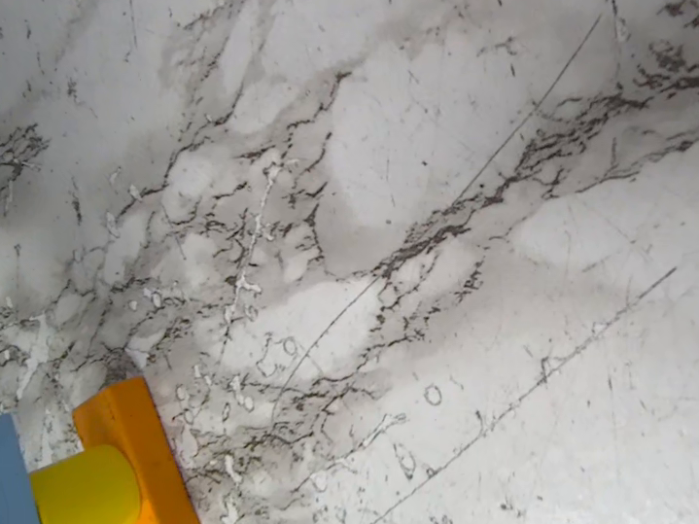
Out of the spot at pixel (155, 453) and the spot at pixel (676, 227), closest to the camera is the spot at pixel (676, 227).
As for the spot at pixel (539, 382) and the spot at pixel (662, 126), the farther away is the spot at pixel (539, 382).
Of the spot at pixel (12, 330) and the spot at pixel (163, 517), nearest the camera position is the spot at pixel (163, 517).
The distance between the lens and the spot at pixel (248, 313) is 0.224 metres.
